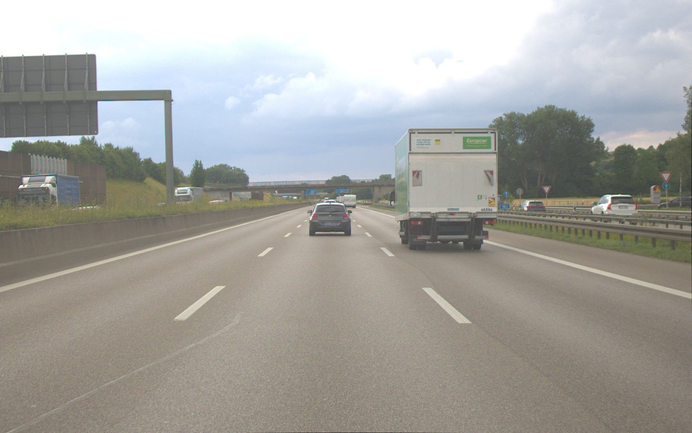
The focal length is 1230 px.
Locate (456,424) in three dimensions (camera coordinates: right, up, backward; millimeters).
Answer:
(767, -1427, -8363)

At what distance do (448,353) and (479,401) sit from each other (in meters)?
3.01

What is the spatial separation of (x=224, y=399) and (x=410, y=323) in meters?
5.95

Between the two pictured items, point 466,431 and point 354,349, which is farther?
point 354,349

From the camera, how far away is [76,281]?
2234 centimetres

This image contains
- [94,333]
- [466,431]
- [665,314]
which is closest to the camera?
[466,431]

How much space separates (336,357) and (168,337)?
95.5 inches

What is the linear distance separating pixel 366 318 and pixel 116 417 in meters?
7.36

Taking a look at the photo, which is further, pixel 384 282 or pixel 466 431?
pixel 384 282

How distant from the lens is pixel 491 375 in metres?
10.5

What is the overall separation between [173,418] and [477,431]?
211 cm

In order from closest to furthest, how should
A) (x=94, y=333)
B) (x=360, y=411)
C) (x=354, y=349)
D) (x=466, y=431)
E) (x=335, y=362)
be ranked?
(x=466, y=431)
(x=360, y=411)
(x=335, y=362)
(x=354, y=349)
(x=94, y=333)

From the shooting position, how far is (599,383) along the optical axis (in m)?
10.2

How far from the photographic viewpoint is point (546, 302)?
17.9 meters

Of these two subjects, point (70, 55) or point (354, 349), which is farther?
point (70, 55)

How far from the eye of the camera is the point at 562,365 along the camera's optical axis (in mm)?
11311

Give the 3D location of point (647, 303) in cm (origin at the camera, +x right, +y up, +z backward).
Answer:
(432, -129, -1759)

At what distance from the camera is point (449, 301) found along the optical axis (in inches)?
715

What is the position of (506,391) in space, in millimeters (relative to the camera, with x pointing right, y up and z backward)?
(1270, -1392, -9665)

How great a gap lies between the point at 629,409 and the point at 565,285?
1264cm

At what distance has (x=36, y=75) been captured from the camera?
66095 millimetres

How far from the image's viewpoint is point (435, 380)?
407 inches

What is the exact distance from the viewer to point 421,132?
33.6 metres
